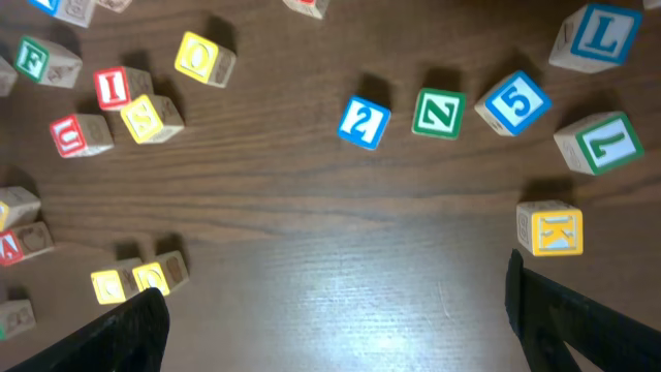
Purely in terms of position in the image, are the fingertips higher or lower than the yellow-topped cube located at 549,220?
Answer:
Lower
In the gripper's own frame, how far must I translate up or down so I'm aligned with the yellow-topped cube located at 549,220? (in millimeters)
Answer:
down: 42
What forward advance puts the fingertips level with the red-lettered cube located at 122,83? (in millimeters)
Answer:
202
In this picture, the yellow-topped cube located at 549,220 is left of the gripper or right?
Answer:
right
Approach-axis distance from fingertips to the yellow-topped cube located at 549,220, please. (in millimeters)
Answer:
119
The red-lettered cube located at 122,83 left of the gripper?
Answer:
Yep
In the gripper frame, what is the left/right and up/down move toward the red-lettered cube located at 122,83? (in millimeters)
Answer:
left: 165, then up: 34
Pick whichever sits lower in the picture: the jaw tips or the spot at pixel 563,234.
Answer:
The jaw tips
